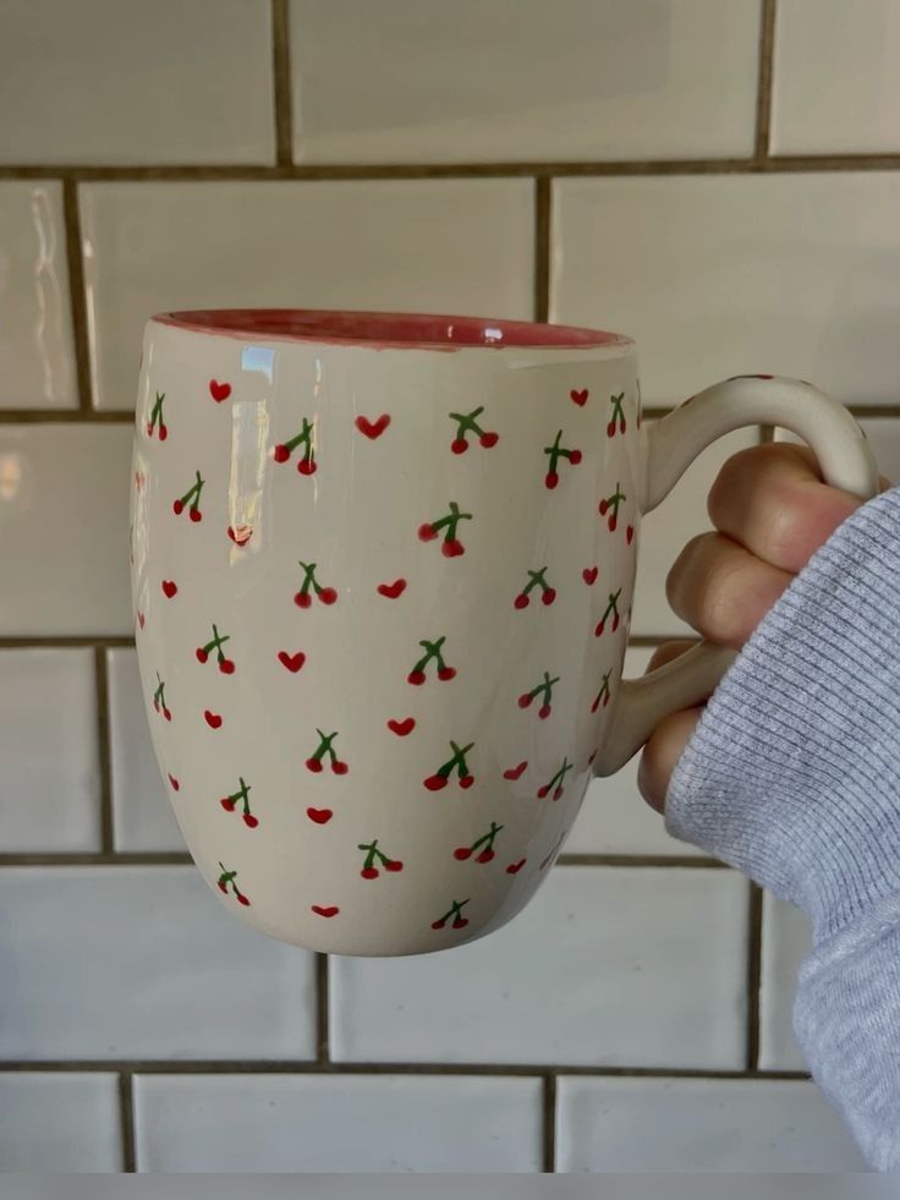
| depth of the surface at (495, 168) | 484 mm |
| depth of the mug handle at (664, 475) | 390 mm |
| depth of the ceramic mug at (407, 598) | 350 mm |
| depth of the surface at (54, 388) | 502 mm |
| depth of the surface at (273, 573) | 352 mm |
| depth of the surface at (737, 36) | 476 mm |
